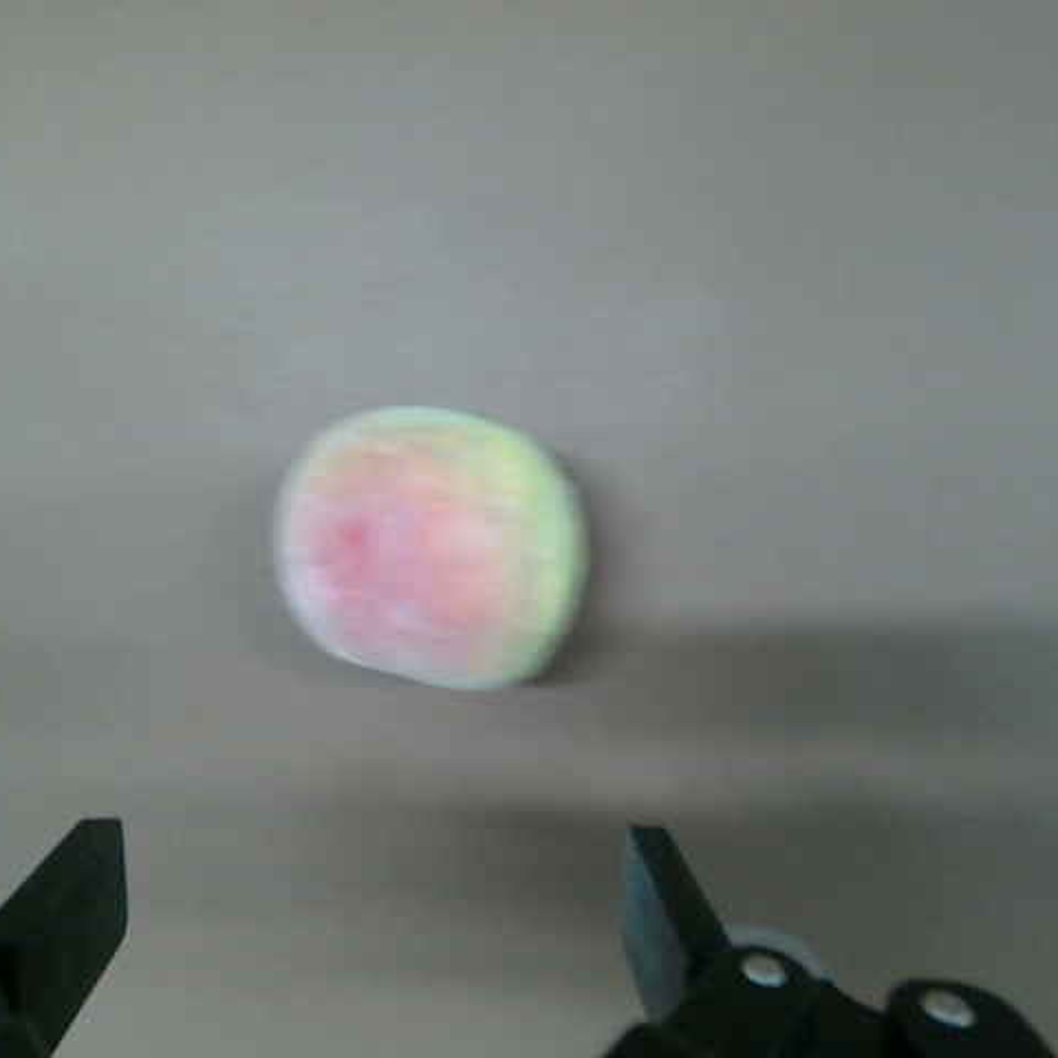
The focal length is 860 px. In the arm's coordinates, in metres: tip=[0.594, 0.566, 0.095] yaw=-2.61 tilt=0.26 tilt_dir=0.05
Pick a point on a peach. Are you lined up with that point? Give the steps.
Peach: pixel (428, 549)
Going straight down, the gripper lands at: (473, 729)
Offset right in the image ≈ 0.002 m
Offset up in the image ≈ 0.055 m
Image right, in the arm's axes = (cos(yaw), sin(yaw)) = (cos(-2.61), sin(-2.61)) = (-0.862, -0.507)
Image up, in the arm's axes = (-sin(yaw), cos(yaw)) = (0.507, -0.862)
Move = offset right × image right + offset up × image up = 0.002 × (-0.862, -0.507) + 0.055 × (0.507, -0.862) = (0.026, -0.048) m
Goal = tip + move = (0.594, 0.566) + (0.026, -0.048) = (0.620, 0.518) m
Length of the move = √(0.026² + (-0.048)²) = 0.055 m
Lined up (within 0.02 m)? 0.055 ≥ 0.02, so no
